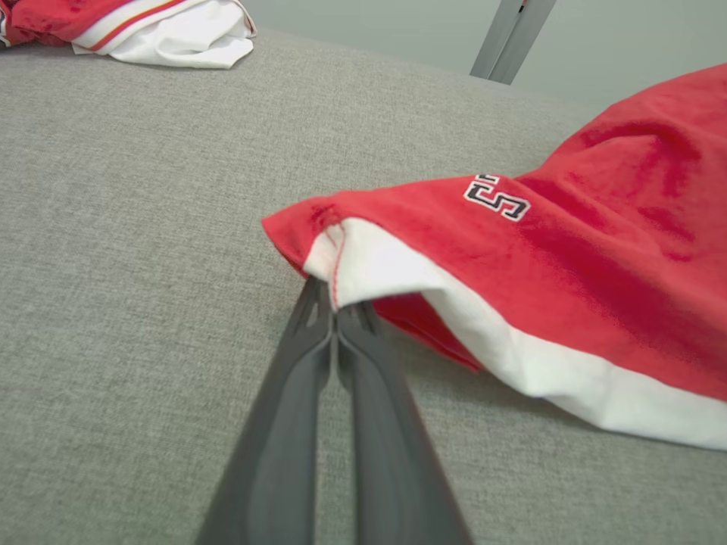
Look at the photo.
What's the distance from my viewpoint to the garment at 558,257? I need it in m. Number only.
0.141
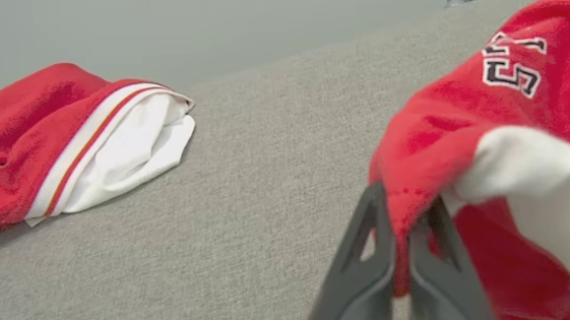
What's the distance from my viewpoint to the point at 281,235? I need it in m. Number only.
0.255
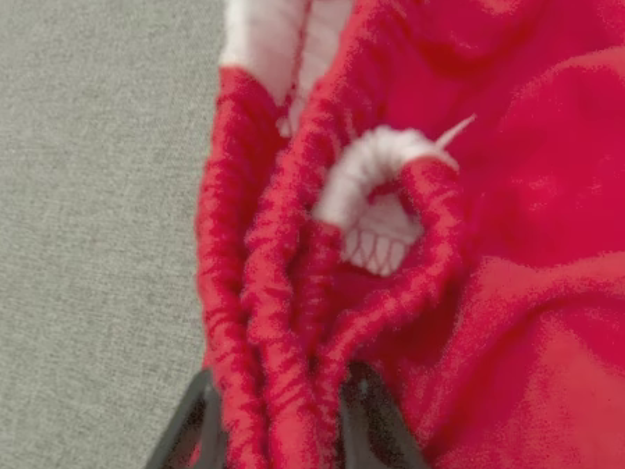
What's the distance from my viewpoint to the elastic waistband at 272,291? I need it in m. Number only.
0.089
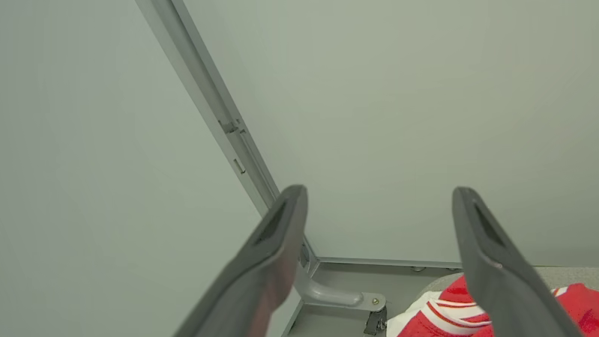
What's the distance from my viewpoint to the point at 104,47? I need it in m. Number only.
0.574
